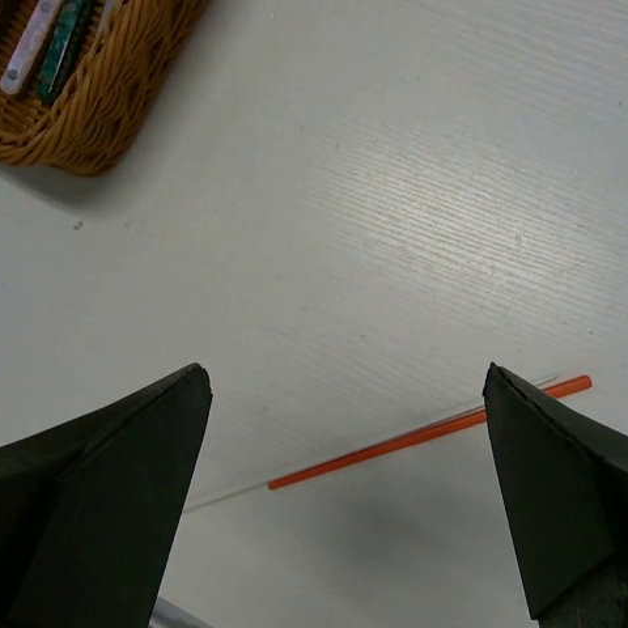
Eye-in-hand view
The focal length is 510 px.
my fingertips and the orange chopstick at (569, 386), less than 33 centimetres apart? yes
